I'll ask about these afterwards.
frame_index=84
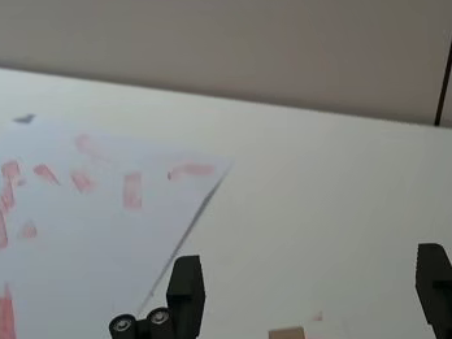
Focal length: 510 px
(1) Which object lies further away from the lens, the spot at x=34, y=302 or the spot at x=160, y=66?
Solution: The spot at x=160, y=66.
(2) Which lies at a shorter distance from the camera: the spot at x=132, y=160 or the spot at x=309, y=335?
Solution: The spot at x=309, y=335.
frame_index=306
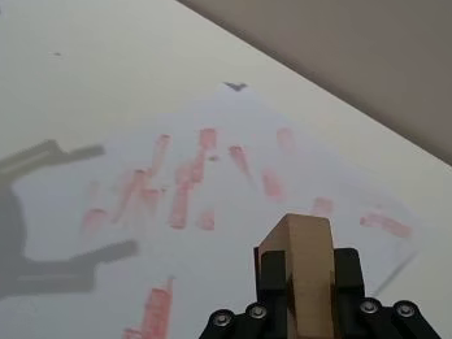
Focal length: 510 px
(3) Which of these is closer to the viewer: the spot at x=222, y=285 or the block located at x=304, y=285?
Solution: The block located at x=304, y=285.
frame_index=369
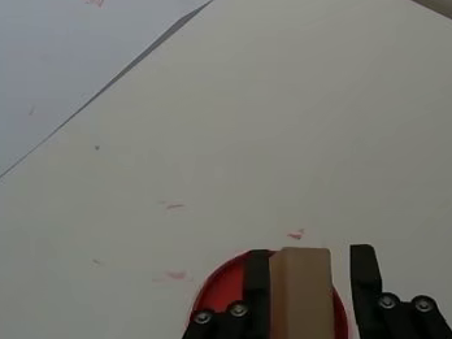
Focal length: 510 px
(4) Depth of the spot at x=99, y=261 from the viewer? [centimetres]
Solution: 23.9 centimeters.
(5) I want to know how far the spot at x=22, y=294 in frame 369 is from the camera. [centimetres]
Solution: 23.1 centimeters.
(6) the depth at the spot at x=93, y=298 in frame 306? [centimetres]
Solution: 30.4 centimeters.
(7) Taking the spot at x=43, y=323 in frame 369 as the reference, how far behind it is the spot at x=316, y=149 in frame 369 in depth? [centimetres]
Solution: 5.2 centimeters.
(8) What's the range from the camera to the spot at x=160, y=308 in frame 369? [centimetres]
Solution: 23.4 centimeters.
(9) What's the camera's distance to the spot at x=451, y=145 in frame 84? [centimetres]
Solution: 43.2 centimeters.
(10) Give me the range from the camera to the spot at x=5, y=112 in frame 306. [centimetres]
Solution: 37.5 centimeters.
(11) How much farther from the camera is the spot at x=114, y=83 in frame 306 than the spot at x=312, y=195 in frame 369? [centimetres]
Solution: 13.6 centimeters.
